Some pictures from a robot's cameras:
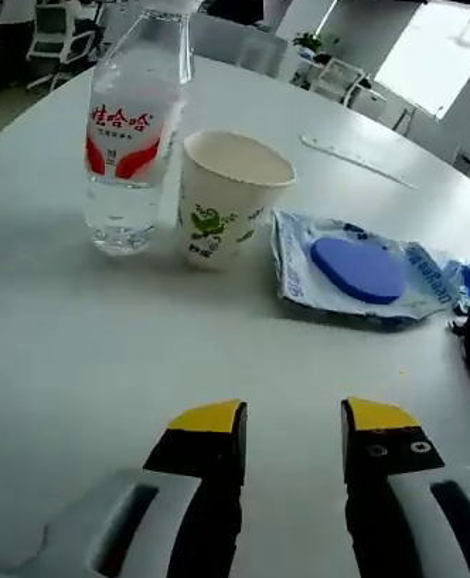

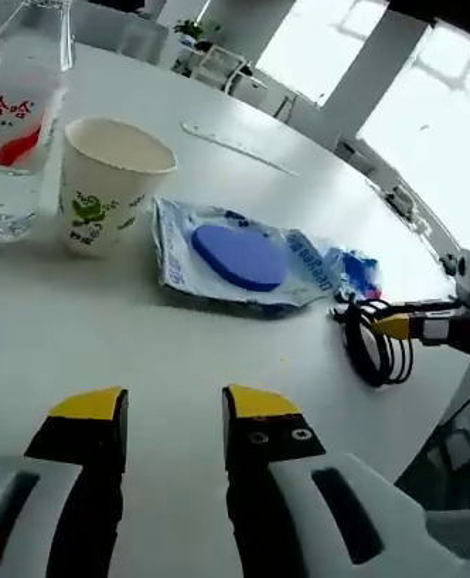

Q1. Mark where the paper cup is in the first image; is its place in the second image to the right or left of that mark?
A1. left

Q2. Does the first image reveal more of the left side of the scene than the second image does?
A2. yes

